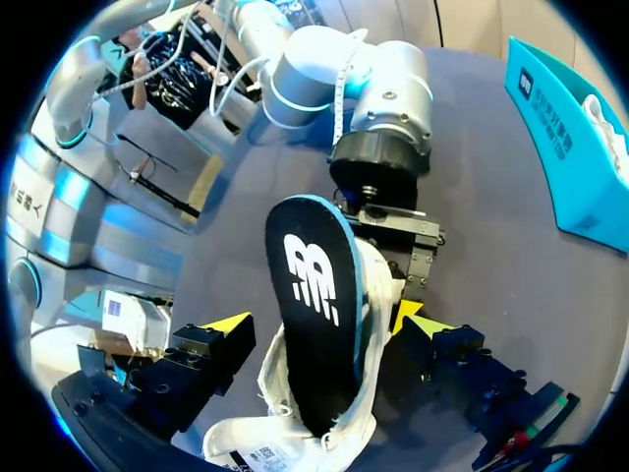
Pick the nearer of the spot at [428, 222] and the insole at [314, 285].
The insole at [314, 285]
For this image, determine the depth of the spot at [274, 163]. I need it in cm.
34.8 cm
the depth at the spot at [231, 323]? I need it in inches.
3.7 in
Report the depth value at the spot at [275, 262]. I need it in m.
0.126 m
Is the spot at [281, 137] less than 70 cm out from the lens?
Yes
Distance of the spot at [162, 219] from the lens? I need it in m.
0.564 m
